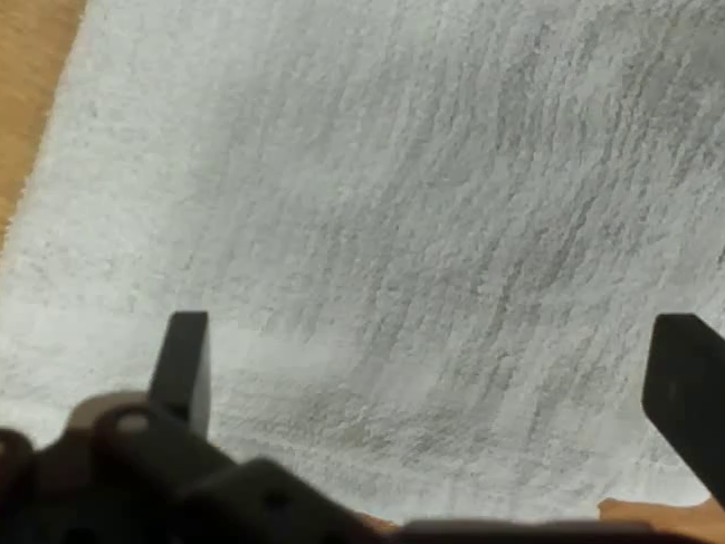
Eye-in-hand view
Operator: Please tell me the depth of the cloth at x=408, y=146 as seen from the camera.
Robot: It's 227 mm away.
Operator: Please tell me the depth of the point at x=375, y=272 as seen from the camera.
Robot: It's 242 mm away.
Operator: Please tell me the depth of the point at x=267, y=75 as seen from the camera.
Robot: It's 212 mm away.
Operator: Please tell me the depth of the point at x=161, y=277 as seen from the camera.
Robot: It's 229 mm away.
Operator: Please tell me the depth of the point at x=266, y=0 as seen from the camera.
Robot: It's 203 mm away.
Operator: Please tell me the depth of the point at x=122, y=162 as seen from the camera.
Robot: It's 213 mm away.
